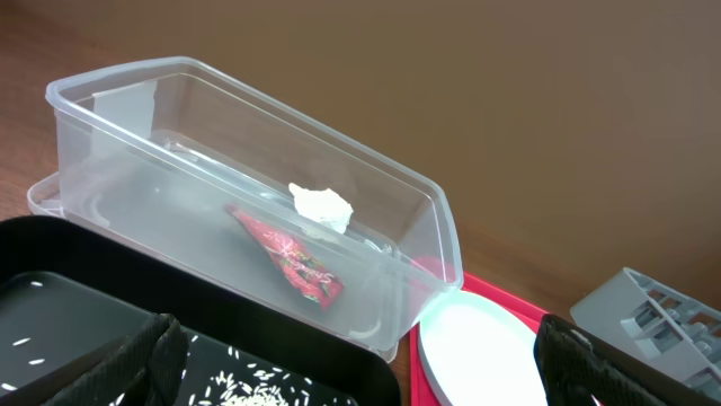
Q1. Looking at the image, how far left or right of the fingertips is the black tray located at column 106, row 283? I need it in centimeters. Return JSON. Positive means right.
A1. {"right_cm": -17.2}

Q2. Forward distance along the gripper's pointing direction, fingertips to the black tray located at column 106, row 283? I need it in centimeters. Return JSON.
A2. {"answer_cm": 12.4}

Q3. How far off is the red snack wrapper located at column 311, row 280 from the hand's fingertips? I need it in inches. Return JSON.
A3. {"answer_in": 7.6}

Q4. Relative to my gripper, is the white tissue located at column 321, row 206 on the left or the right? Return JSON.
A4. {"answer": "left"}

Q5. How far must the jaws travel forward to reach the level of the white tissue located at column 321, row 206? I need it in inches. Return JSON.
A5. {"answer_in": 10.5}

